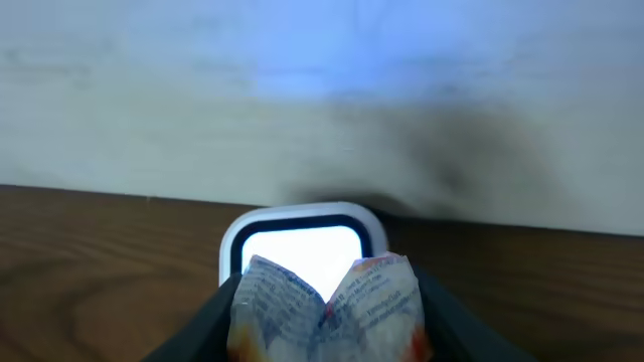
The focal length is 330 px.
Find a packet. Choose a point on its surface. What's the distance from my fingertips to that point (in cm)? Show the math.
Where the fingertips would meet: pixel (318, 299), depth ≈ 9.5 cm
Packet: pixel (365, 327), depth ≈ 6.6 cm
Forward = object depth - fingertip depth = 6.6 - 9.5 = -2.9 cm
Right of the fingertips ≈ 1.0 cm
Down from the fingertips ≈ -0.5 cm
Total distance = sqrt(forward^2 + right^2 + down^2) = sqrt((-2.9)^2 + 1.0^2 + (-0.5)^2) = 3.1 cm
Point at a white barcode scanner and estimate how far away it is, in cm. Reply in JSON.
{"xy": [312, 236], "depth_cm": 17.3}
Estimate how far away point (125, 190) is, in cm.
30.2
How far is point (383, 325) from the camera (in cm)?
6.5
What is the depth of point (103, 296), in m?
0.261
